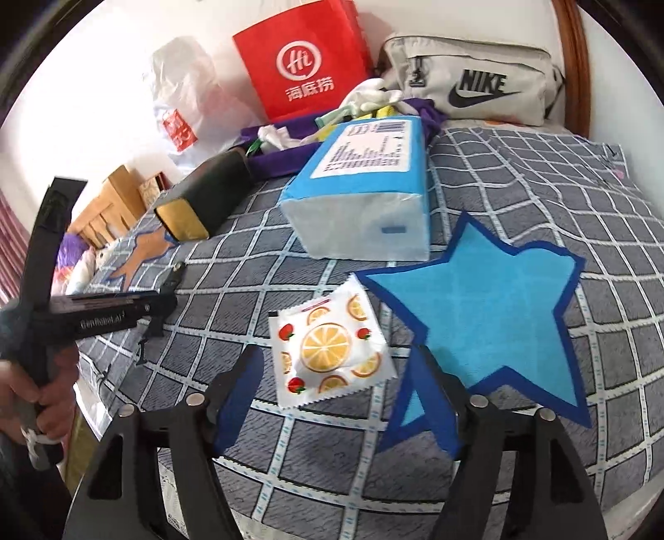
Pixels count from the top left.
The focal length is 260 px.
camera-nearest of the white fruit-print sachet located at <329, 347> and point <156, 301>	the white fruit-print sachet located at <329, 347>
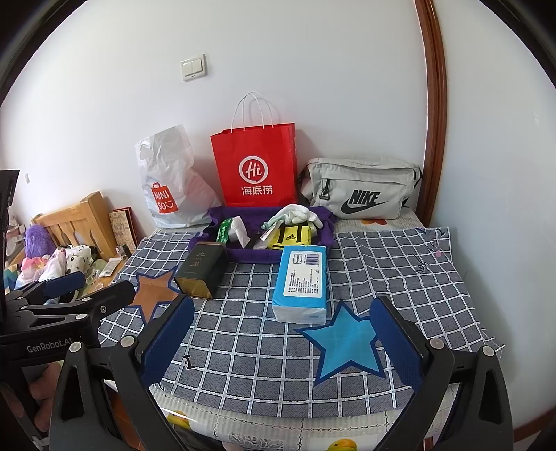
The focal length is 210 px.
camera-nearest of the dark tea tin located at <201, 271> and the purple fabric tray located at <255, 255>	the dark tea tin
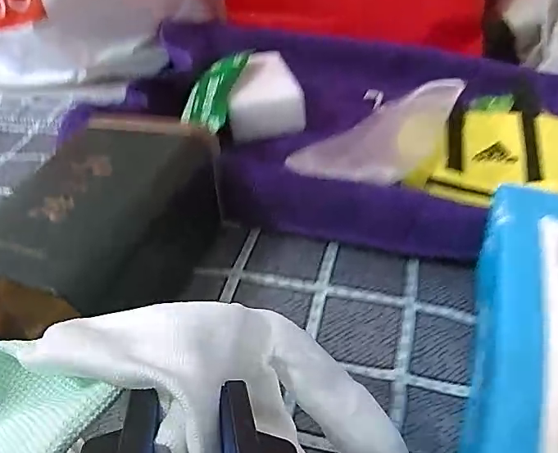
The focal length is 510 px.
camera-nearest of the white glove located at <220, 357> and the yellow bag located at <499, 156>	the white glove
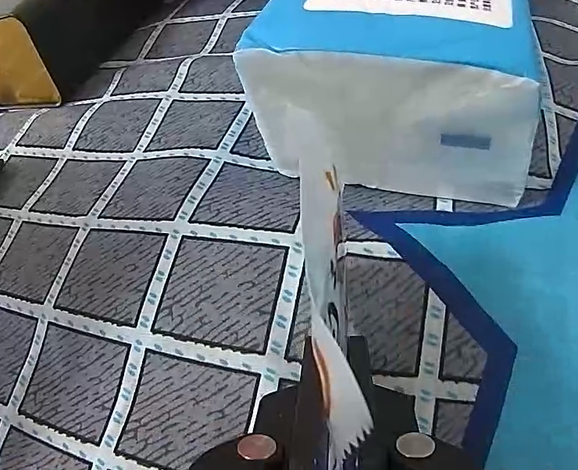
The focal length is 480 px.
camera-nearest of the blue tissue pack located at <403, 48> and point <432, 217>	the blue tissue pack located at <403, 48>
